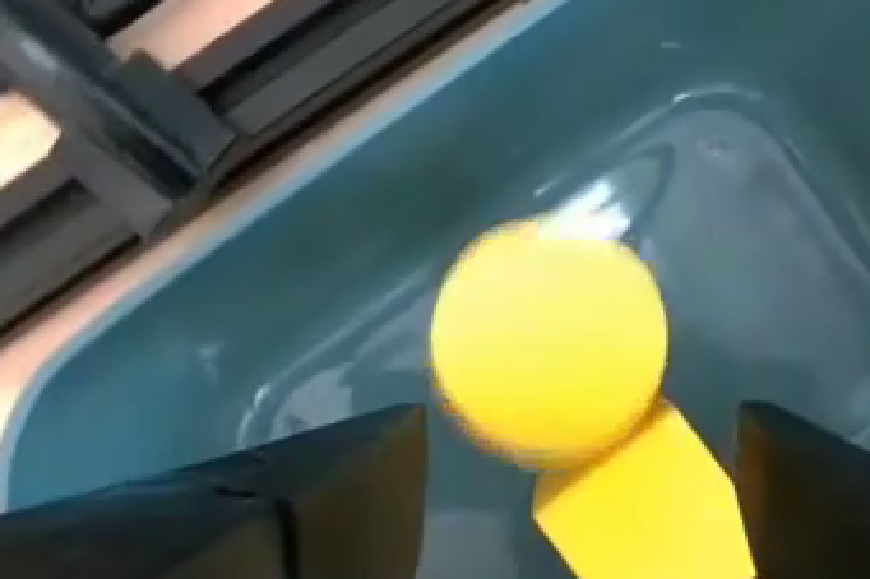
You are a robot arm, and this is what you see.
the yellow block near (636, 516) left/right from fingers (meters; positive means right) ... 0.011
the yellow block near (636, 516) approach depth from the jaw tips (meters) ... 0.018
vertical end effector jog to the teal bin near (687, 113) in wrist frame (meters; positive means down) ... -0.034
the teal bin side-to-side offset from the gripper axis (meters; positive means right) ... 0.025
